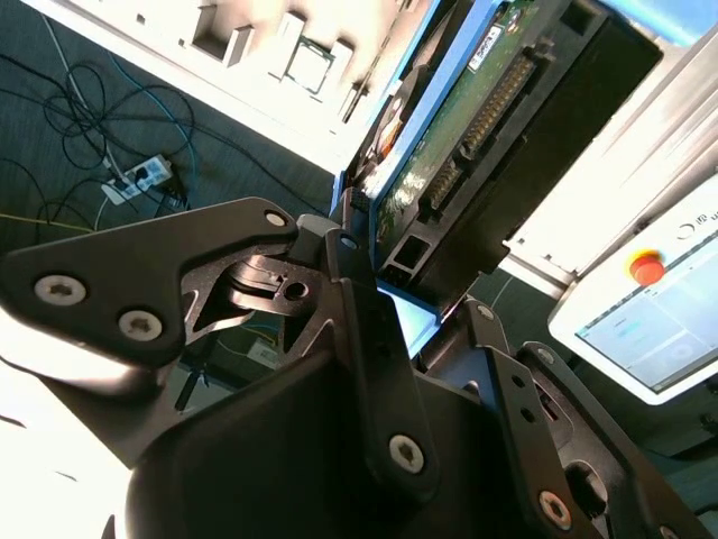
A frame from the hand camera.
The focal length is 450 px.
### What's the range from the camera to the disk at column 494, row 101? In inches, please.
4.0 in

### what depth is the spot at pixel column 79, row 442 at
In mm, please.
61 mm

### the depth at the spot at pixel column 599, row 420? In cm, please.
10.6 cm

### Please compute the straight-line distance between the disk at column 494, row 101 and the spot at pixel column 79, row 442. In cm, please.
10.2 cm

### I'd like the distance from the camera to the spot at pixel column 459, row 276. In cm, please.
12.4 cm

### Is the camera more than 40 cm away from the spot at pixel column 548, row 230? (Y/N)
Y

